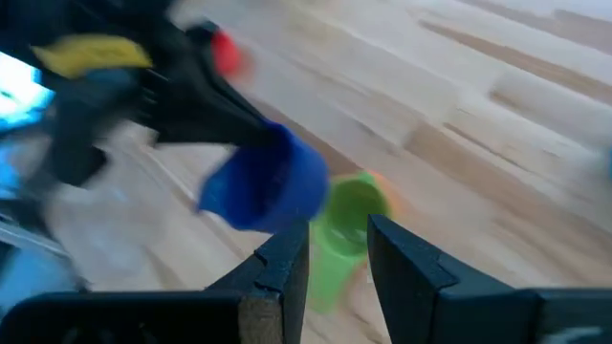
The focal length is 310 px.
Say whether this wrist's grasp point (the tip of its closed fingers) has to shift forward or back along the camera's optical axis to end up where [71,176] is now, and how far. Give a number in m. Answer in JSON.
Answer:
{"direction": "forward", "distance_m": 0.036}

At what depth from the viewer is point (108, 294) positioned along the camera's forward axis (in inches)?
1.36

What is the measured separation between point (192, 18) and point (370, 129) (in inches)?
14.71

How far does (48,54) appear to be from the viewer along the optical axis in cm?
17.4

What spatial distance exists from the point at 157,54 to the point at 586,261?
38.1 centimetres

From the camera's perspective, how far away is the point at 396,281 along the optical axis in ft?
0.259

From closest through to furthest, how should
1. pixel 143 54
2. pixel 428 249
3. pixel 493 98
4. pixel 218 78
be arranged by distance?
pixel 428 249 < pixel 143 54 < pixel 218 78 < pixel 493 98

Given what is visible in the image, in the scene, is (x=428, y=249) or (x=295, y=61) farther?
(x=295, y=61)

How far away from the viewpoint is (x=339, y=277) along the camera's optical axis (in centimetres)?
29.6

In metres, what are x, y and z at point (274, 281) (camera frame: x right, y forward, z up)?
(-0.007, 0.061, -0.021)

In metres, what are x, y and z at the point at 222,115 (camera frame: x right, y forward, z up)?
(-0.059, 0.204, 0.039)

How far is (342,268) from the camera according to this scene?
29.6 cm

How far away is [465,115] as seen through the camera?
334mm

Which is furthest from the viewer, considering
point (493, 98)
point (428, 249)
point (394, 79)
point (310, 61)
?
point (310, 61)

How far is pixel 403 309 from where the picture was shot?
0.248ft

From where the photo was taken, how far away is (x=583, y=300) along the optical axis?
3.5 centimetres

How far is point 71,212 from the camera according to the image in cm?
54.7

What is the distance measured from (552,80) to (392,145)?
0.551ft

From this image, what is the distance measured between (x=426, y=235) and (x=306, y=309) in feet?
0.528

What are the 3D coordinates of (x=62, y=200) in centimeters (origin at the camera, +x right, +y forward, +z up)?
(-45.8, 56.2, -4.7)

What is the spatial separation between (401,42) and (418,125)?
0.109m

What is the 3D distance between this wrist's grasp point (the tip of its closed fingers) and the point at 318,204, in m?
0.111

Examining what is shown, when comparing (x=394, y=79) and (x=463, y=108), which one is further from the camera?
(x=394, y=79)

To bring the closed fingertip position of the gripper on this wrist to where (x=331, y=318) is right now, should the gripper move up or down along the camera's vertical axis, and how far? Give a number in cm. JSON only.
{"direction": "down", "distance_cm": 14.4}

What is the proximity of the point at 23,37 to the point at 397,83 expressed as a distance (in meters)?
0.329

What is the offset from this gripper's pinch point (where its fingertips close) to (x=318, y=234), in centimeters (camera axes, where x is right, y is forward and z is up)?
(-0.4, 20.3, -4.2)

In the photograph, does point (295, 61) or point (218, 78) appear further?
point (295, 61)
